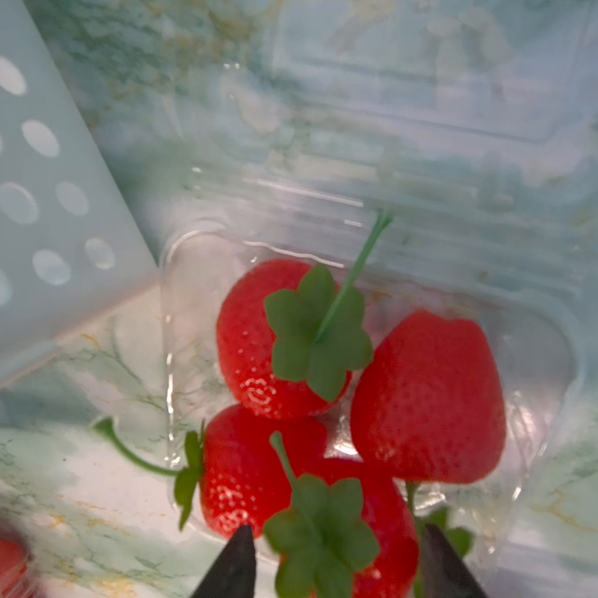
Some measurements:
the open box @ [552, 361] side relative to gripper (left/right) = right
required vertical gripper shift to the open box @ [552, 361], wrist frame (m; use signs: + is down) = -0.032
